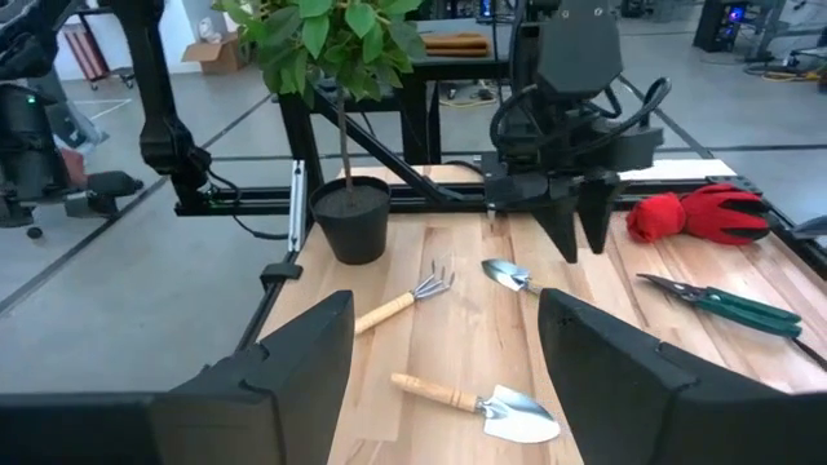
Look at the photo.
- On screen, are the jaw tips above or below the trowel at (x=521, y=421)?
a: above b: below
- a
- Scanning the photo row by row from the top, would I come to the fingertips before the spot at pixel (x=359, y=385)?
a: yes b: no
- a
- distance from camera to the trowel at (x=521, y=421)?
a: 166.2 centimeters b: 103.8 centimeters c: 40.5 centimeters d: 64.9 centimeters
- c
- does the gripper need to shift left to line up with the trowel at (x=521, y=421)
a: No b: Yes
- a
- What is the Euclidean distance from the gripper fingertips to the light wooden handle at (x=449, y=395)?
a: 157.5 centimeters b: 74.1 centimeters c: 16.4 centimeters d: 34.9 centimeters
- d
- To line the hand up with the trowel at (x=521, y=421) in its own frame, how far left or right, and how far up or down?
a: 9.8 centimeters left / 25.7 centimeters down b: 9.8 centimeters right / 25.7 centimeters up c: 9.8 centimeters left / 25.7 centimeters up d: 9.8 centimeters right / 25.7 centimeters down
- d
